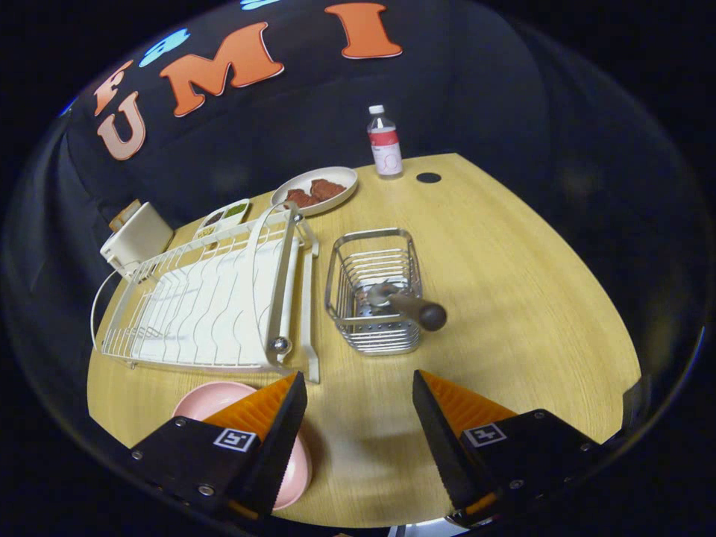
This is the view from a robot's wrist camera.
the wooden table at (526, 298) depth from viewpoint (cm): 22.6
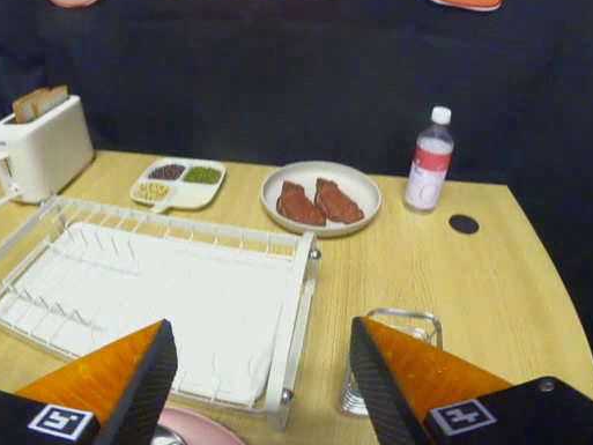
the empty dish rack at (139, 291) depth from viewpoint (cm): 43.2
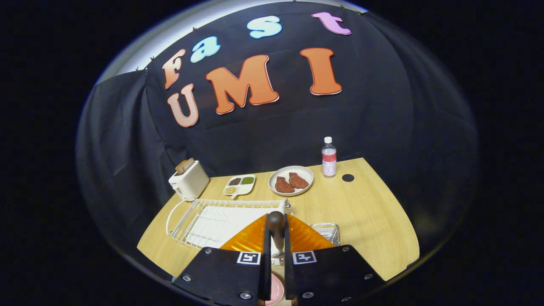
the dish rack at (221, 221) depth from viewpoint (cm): 43.5
